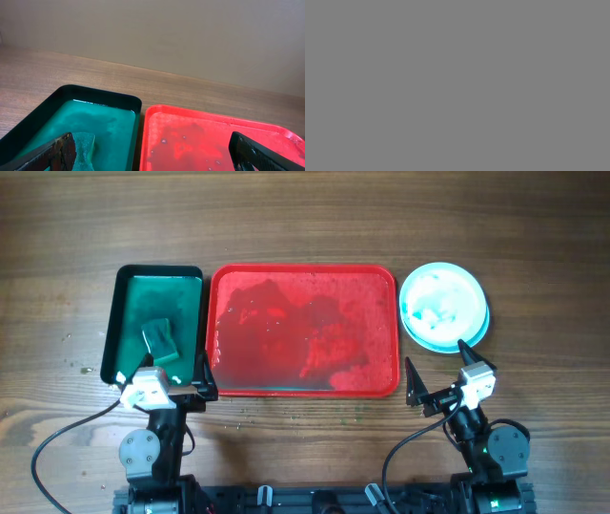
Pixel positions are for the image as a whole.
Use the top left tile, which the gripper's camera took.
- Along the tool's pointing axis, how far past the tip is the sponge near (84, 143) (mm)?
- around 120 millimeters
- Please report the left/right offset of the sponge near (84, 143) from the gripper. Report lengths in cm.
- left 11.4 centimeters
